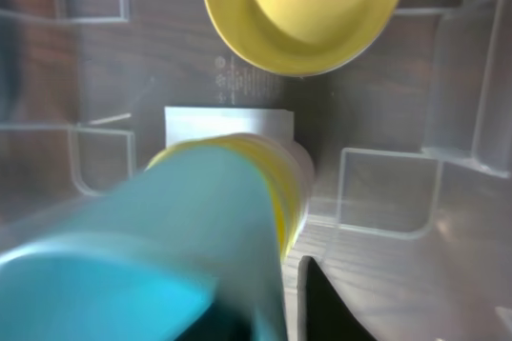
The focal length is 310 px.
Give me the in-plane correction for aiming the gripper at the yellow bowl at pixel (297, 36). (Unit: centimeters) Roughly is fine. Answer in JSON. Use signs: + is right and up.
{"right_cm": 1, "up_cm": 7}

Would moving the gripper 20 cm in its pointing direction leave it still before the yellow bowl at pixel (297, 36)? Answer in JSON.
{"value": false}

